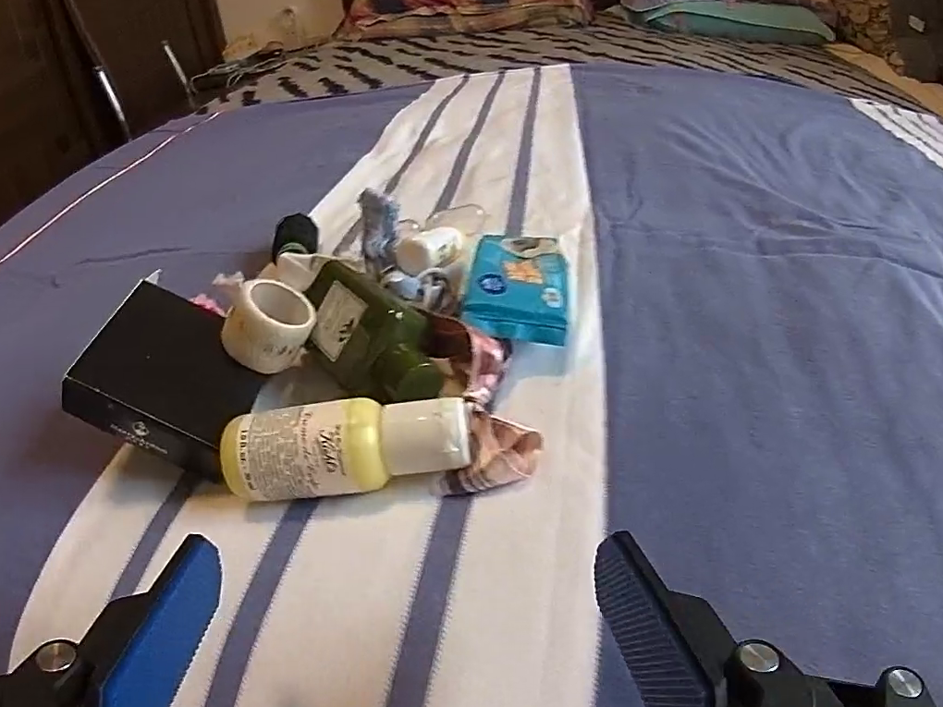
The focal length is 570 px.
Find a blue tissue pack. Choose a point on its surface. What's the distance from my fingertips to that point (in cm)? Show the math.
Where the fingertips would meet: pixel (406, 555), depth ~ 12.9 cm
Blue tissue pack: pixel (520, 288), depth ~ 22.1 cm
Forward = object depth - fingertip depth = 22.1 - 12.9 = 9.2 cm
Right of the fingertips ~ 4.6 cm
Down from the fingertips ~ -8.0 cm
Straight-line distance = sqrt(forward**2 + right**2 + down**2) = sqrt(9.2**2 + 4.6**2 + (-8.0)**2) = 13.0 cm
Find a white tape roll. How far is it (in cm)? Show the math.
Location: (271, 325)
Opposite edges: (232, 308), (304, 344)
Span in pixels = sqrt((304 - 232)**2 + (344 - 308)**2) = 80 px
Real span ~ 3.2 cm
Depth = focal length * real span / span in pixels = 570 * 3.2 / 80 = 22.8 cm
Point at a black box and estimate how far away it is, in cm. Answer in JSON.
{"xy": [165, 385], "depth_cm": 20.1}
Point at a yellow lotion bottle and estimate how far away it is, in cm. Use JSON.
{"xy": [345, 447], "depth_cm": 17.4}
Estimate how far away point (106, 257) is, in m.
0.42
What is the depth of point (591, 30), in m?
1.07
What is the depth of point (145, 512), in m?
0.20
